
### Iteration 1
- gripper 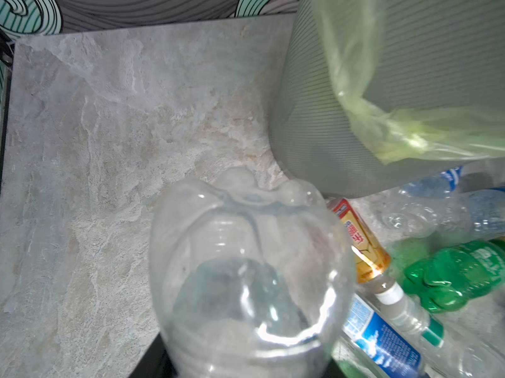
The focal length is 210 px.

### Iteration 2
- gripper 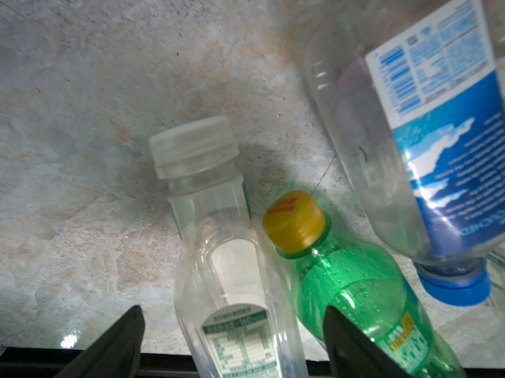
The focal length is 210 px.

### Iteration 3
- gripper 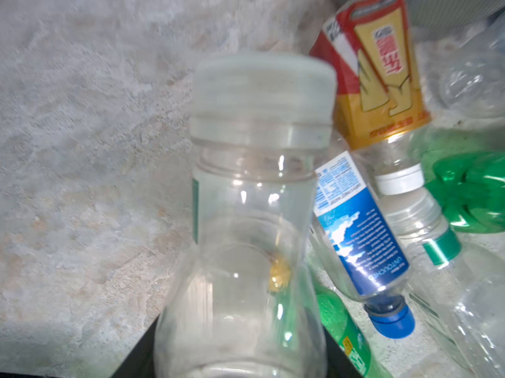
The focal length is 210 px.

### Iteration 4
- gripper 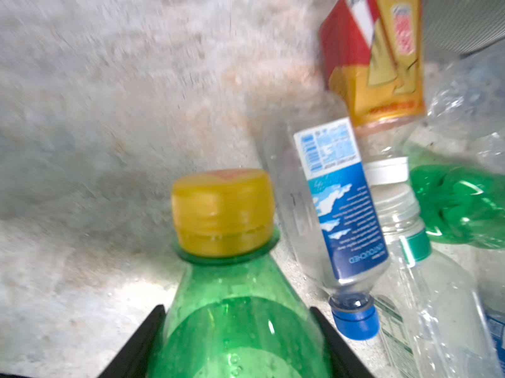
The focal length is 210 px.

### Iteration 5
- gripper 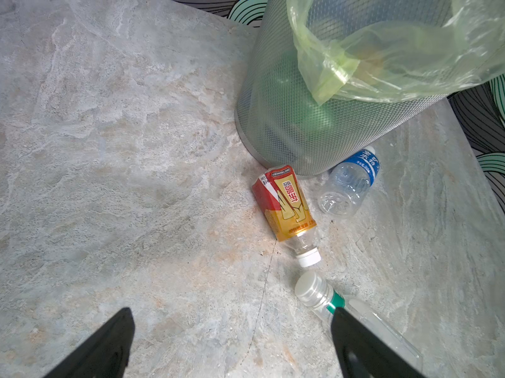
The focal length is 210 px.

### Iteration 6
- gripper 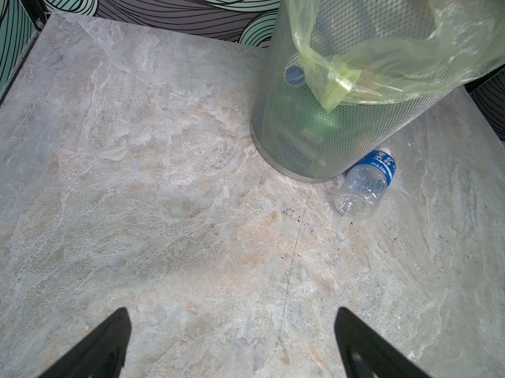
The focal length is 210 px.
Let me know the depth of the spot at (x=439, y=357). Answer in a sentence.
The distance from the camera to the spot at (x=439, y=357) is 32.7 centimetres.

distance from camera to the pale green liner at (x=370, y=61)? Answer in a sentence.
The distance between the lens and the pale green liner at (x=370, y=61) is 19.6 centimetres.

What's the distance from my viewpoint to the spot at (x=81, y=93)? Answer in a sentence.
The camera sees the spot at (x=81, y=93) at a depth of 35.5 centimetres.

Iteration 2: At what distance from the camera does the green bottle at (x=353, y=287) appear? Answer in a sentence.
Looking through the camera, the green bottle at (x=353, y=287) is about 10.6 centimetres away.

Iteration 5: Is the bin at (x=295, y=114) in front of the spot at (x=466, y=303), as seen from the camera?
yep

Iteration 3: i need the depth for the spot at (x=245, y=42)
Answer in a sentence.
Judging by eye, the spot at (x=245, y=42) is 20.0 centimetres from the camera.

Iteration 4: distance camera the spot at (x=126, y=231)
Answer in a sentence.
From the lens, the spot at (x=126, y=231) is about 14.9 centimetres away.

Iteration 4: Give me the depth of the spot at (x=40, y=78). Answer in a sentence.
The camera sees the spot at (x=40, y=78) at a depth of 13.6 centimetres.

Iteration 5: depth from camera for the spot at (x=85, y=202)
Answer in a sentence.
The range from the camera to the spot at (x=85, y=202) is 24.7 centimetres.

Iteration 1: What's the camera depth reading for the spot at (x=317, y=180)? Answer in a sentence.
The camera sees the spot at (x=317, y=180) at a depth of 30.8 centimetres.

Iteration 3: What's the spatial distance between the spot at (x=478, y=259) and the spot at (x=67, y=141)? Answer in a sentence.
The direct distance between the spot at (x=478, y=259) and the spot at (x=67, y=141) works out to 34.7 centimetres.

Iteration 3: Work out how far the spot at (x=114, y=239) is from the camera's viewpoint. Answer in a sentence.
From the lens, the spot at (x=114, y=239) is about 18.9 centimetres away.

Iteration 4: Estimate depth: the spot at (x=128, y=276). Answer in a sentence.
From where the picture was taken, the spot at (x=128, y=276) is about 14.8 centimetres away.

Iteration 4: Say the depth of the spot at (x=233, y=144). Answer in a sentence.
In camera coordinates, the spot at (x=233, y=144) has a depth of 17.5 centimetres.

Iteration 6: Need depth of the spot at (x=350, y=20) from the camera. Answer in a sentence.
The spot at (x=350, y=20) lies at roughly 18.5 centimetres from the camera.

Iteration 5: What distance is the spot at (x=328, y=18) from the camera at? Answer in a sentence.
Seen from the camera, the spot at (x=328, y=18) lies at a depth of 18.0 centimetres.

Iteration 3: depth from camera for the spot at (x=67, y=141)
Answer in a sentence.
Looking through the camera, the spot at (x=67, y=141) is about 18.3 centimetres away.

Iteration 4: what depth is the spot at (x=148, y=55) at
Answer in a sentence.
The camera is separated from the spot at (x=148, y=55) by 15.8 centimetres.

